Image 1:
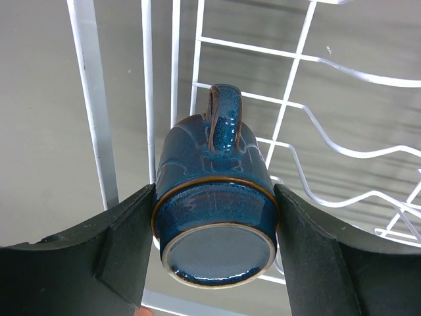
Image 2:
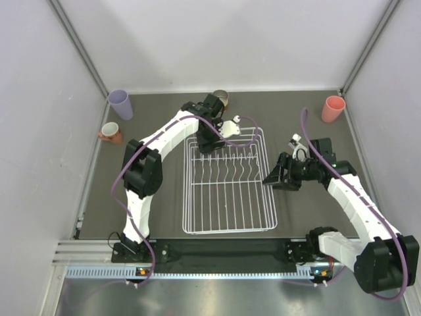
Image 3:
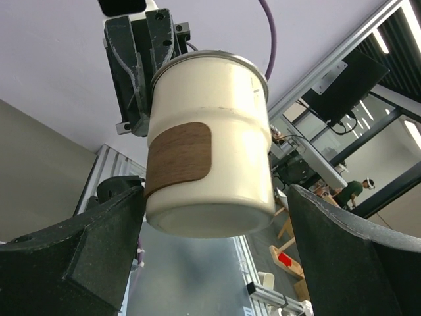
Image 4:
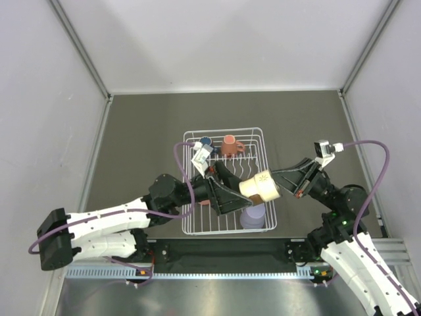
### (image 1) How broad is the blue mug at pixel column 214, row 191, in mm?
56 millimetres

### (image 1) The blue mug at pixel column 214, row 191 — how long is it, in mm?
92 millimetres

